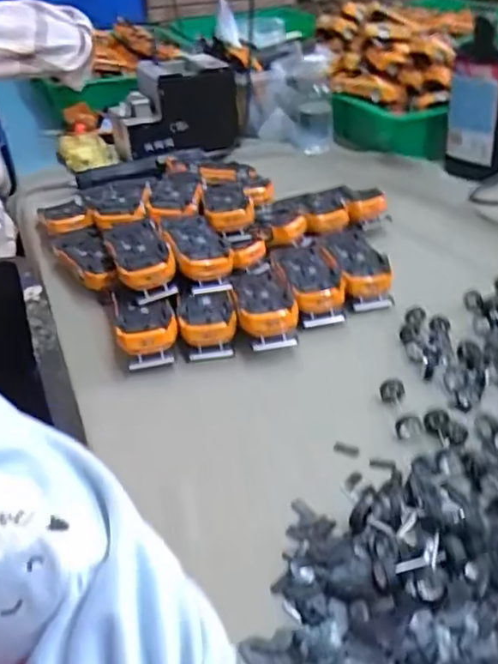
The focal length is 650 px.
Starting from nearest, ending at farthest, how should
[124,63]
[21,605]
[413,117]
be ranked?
[21,605] < [413,117] < [124,63]

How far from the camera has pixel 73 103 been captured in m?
1.195

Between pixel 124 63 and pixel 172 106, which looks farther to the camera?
pixel 124 63

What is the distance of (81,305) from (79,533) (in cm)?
43.7

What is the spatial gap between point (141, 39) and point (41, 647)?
4.453ft

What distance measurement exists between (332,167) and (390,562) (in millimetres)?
718

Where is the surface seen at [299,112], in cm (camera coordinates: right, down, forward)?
(8.5, -36.6, 106.4)

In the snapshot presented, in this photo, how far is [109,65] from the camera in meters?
1.404

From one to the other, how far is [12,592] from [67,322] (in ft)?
1.403

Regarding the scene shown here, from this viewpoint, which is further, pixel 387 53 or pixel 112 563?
pixel 387 53

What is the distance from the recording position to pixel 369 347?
59.1 cm

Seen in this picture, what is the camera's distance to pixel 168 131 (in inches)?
38.41

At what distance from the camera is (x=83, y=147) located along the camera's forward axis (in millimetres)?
1041

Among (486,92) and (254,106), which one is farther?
(254,106)

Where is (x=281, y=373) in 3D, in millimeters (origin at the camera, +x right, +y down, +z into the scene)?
(30, 38, 594)

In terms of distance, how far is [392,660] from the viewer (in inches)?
13.82

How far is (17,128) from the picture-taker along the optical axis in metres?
1.263

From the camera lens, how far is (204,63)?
100.4 cm

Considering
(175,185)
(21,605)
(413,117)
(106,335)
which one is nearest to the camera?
(21,605)

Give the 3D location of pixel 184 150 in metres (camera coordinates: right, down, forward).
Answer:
(-0.095, -0.272, 0.963)

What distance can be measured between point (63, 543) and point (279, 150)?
86.0 cm

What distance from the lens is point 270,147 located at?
3.438 ft

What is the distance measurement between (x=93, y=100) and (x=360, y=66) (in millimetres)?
490
